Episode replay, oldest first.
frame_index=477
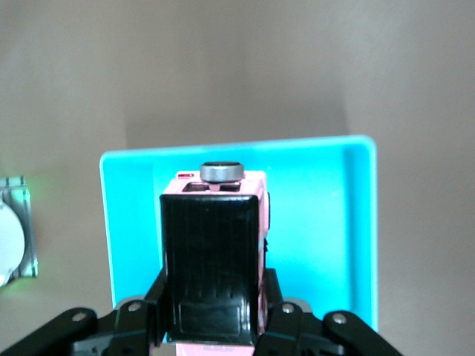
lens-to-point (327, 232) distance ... 0.385m.
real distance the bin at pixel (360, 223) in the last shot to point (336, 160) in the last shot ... 0.084m.
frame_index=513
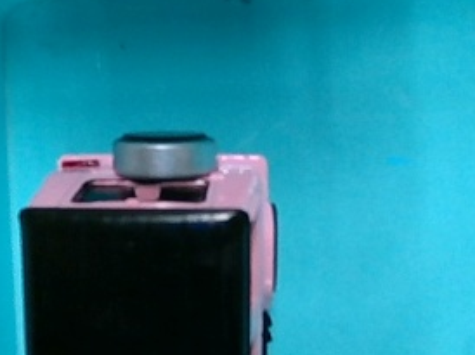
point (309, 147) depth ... 0.199m.
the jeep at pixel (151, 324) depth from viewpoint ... 0.118m.
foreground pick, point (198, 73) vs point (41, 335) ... Point (41, 335).
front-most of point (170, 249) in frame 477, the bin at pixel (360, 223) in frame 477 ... Point (170, 249) in frame 477.
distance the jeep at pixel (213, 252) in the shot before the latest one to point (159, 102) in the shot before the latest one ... 0.355m.
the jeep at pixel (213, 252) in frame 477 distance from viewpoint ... 0.133m.
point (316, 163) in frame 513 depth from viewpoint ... 0.199m.
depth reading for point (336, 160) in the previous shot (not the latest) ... 0.372m.
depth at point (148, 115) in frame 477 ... 0.441m.
